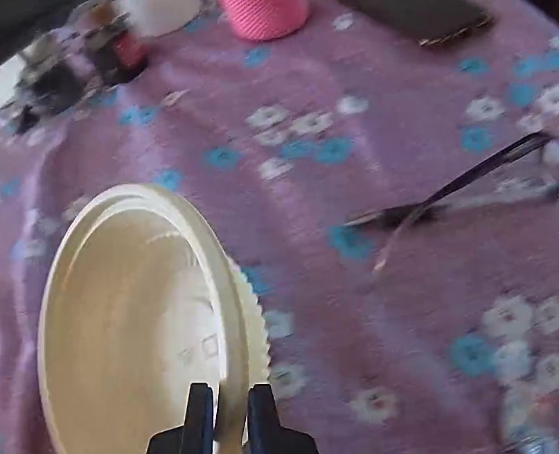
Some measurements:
So is the pen at (456, 204) further from the camera than 10 cm, would you say? True or false? Answer: True
Please tell me the depth of the surface at (300, 15) as seen from the camera. [cm] Answer: Around 37.5 cm
How far is the phone at (415, 11) from me, looking through this camera? [cm] Answer: Around 33.4 cm
Guess how far the bowl at (131, 339) is from the lens. [cm] Answer: Around 19.3 cm
